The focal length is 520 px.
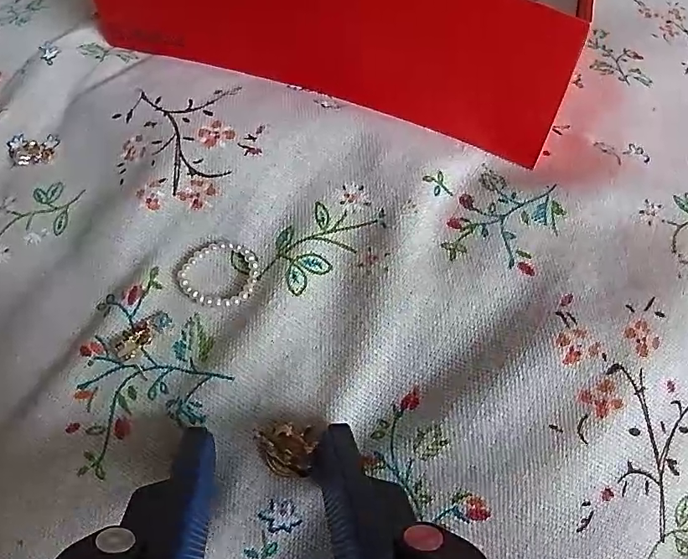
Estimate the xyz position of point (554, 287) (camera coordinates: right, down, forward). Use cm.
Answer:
(5.6, 0.1, 13.0)

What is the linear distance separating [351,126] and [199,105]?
0.051 m

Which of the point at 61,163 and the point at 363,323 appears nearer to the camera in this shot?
the point at 363,323

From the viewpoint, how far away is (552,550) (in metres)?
0.098

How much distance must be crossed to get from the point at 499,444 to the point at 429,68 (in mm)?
105

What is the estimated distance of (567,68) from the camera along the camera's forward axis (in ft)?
0.403

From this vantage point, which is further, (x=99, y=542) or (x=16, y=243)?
(x=16, y=243)

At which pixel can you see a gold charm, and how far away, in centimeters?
(33,152), 15.9 centimeters

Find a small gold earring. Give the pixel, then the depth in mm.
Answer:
(287, 445), 115 mm

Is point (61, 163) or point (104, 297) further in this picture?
point (61, 163)

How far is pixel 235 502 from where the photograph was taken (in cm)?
10.8

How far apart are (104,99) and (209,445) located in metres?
0.133

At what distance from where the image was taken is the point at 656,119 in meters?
0.170

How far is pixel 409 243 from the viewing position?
0.139 m

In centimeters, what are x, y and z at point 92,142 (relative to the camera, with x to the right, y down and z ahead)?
(-8.5, -4.8, 15.8)

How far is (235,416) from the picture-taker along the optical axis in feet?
0.387

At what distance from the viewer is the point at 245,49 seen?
165 millimetres

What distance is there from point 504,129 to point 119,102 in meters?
0.131

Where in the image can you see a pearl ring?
(218, 271)

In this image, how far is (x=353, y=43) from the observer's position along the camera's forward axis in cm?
14.7
